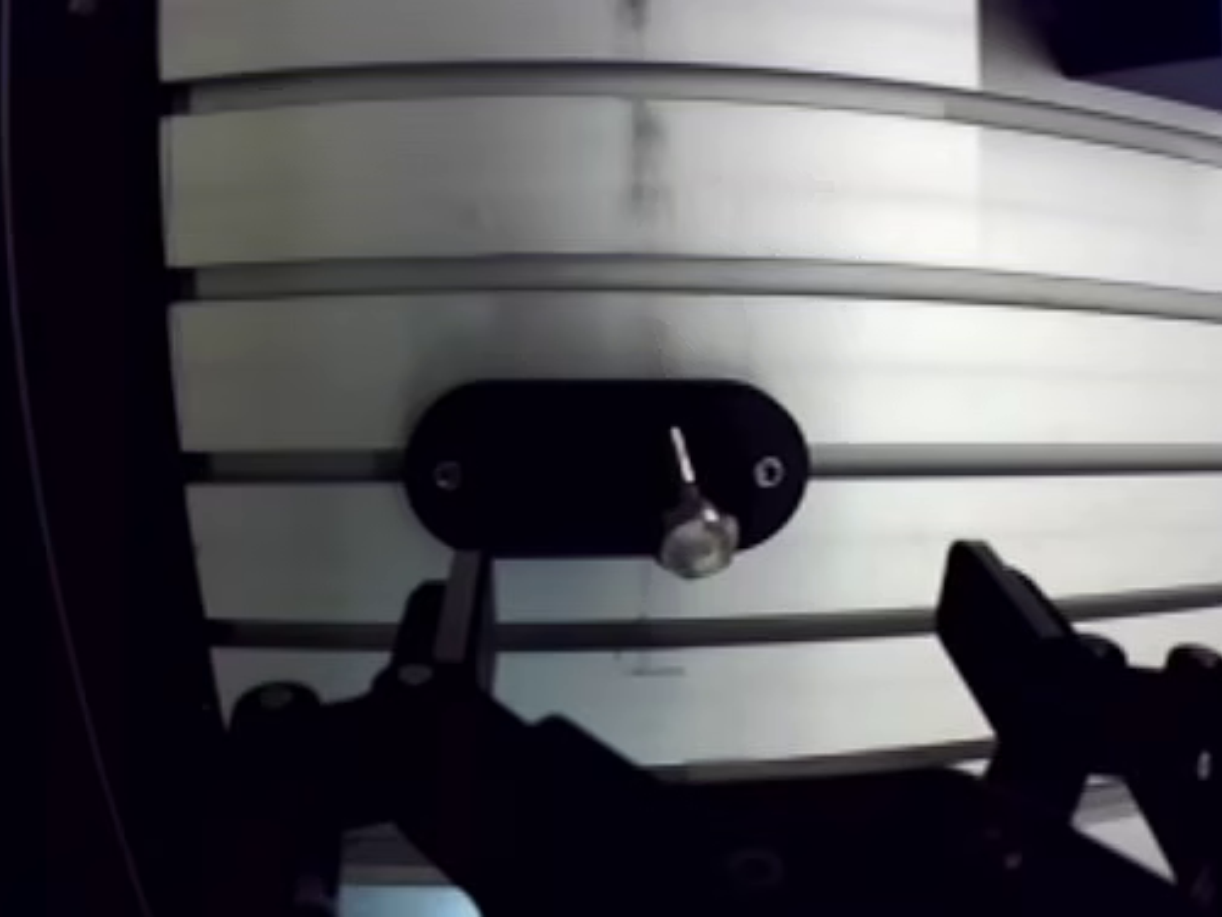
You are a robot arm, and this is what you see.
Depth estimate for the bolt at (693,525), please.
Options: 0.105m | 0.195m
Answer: 0.195m
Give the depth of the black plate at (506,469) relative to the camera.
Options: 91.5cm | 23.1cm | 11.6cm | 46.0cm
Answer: 23.1cm
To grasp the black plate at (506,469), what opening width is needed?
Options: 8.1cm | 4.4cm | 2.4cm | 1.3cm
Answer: 4.4cm
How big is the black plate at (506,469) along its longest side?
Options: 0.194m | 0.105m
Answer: 0.105m
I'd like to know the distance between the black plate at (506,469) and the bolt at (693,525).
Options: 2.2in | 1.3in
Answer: 2.2in
